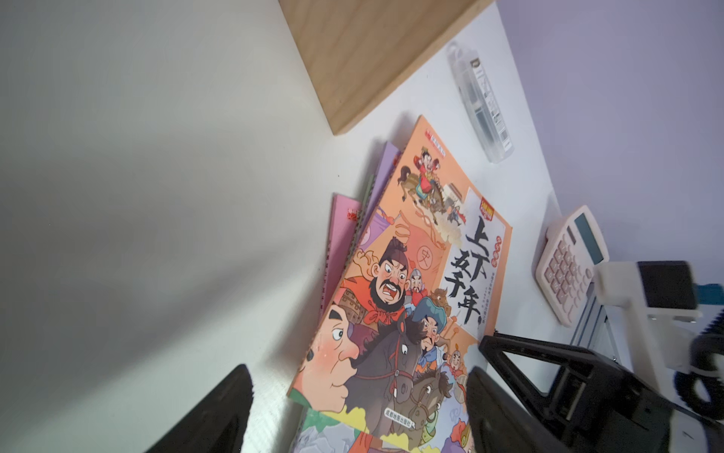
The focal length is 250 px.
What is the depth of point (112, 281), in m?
0.12
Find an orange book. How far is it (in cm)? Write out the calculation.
Pixel: (411, 313)
Edge pixels: (366, 432), (477, 189)
Size in the image = √((477 - 366)² + (432 - 189)²) = 267 px
Real size ≈ 23.7 cm
Depth = focal length × real size / size in the image = 250 × 23.7 / 267 = 22.2 cm
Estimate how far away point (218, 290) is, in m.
0.14
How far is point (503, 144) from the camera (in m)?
0.32
